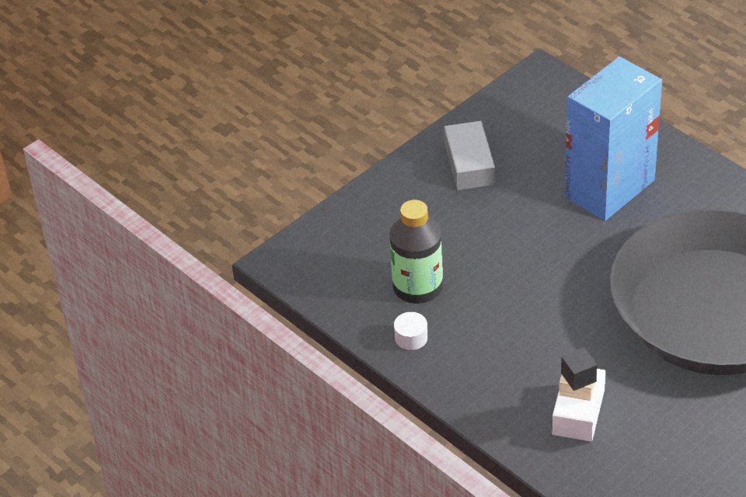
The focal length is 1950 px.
Between the bottle near x=416, y=255 and the spot at x=411, y=96, the distance is 1.75 m.
Measured from the camera, the block near x=579, y=413 is 2.07 m away.
The distance from the cap near x=410, y=331 to the block near x=579, y=413 is 0.22 m.
Relative to the camera, the spot at x=567, y=118 sits at a depth of 2.26 m.
Measured from the camera, the bottle near x=416, y=255 is 2.18 m away.
The nearer to the camera, of the spot at x=411, y=96 and the spot at x=406, y=277, is the spot at x=406, y=277.
The range from the camera to the cap near x=410, y=331 is 2.18 m.
The camera sees the spot at x=744, y=334 at a depth of 2.18 m.
